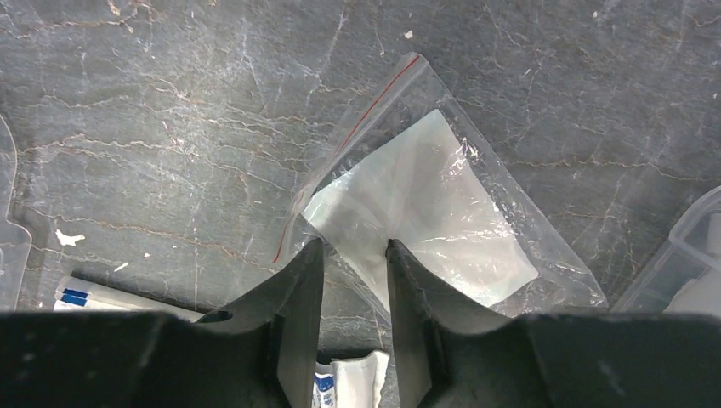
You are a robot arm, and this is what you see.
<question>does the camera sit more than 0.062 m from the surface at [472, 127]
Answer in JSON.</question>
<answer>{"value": true}</answer>
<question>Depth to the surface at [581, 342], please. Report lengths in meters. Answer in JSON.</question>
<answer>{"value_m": 0.03}</answer>
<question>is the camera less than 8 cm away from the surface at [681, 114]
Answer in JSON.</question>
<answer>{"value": false}</answer>
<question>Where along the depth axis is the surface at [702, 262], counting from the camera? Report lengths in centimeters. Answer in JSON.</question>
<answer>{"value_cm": 14}</answer>
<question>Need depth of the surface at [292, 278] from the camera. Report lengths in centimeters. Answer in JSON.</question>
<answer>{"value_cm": 10}</answer>
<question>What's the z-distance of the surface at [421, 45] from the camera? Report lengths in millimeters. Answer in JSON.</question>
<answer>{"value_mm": 126}</answer>
